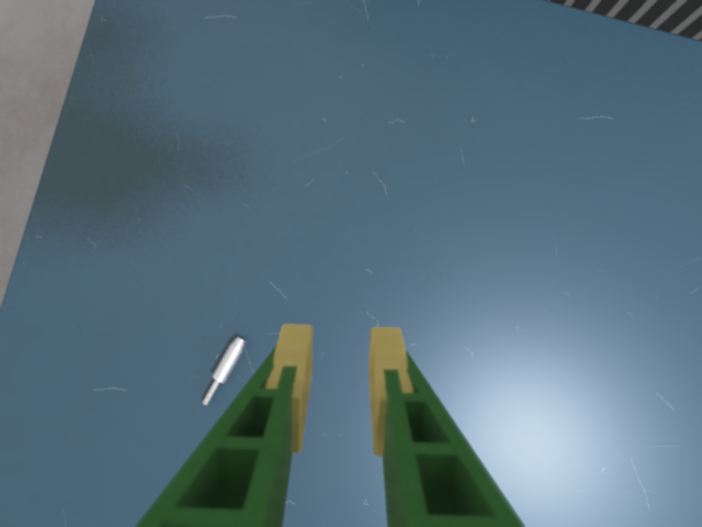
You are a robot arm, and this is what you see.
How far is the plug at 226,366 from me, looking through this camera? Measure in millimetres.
Close to 362 mm.
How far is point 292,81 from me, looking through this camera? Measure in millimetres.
Close to 379 mm.
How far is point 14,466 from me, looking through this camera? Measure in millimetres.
Close to 373 mm.
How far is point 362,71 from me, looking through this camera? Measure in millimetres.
Close to 378 mm.
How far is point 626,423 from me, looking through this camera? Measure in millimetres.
Close to 363 mm.
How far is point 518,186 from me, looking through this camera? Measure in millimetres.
Close to 372 mm.
